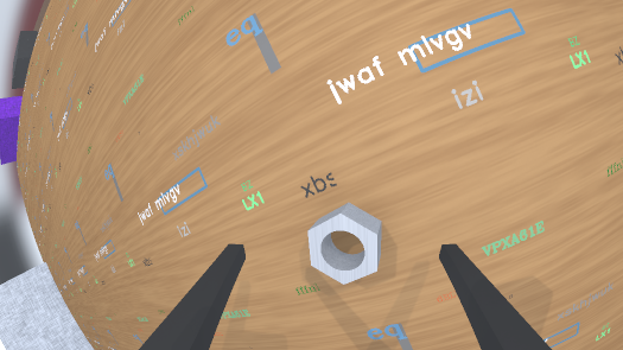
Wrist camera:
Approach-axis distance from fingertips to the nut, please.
1.5 centimeters
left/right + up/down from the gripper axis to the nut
0.2 centimeters left / 1.5 centimeters down
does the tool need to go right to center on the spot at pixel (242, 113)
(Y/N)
N
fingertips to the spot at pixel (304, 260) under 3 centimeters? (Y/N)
N
